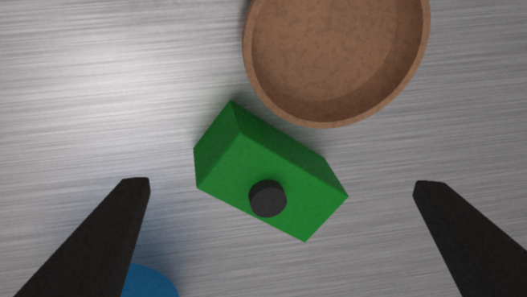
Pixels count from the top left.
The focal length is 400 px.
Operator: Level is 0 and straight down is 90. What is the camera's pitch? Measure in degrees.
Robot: 57
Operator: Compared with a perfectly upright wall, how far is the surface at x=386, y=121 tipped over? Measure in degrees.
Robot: 90
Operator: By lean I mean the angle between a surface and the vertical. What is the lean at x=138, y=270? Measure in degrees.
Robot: 1
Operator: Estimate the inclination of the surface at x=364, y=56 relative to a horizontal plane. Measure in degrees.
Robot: 0
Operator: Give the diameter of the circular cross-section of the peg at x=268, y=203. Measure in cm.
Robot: 1.6
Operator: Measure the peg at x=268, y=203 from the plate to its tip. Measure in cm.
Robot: 0.6
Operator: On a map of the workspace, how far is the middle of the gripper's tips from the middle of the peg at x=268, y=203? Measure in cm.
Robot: 4.4
